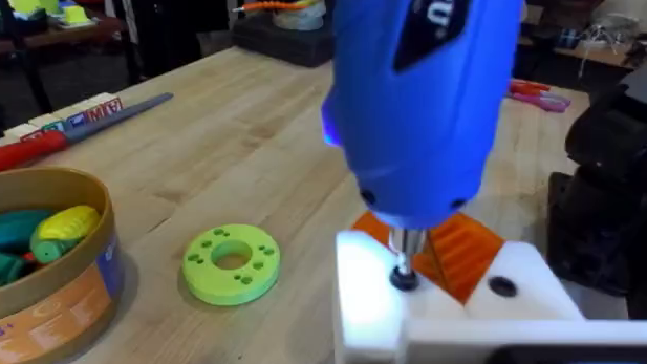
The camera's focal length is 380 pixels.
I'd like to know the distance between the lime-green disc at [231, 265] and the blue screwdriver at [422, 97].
roughly 0.315 m
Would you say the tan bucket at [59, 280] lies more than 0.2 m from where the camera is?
yes
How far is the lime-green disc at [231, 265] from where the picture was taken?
Maybe 0.363 m.
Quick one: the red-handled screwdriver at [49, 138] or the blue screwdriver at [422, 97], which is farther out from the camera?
It would be the red-handled screwdriver.
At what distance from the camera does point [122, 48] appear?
Maybe 3.271 m.
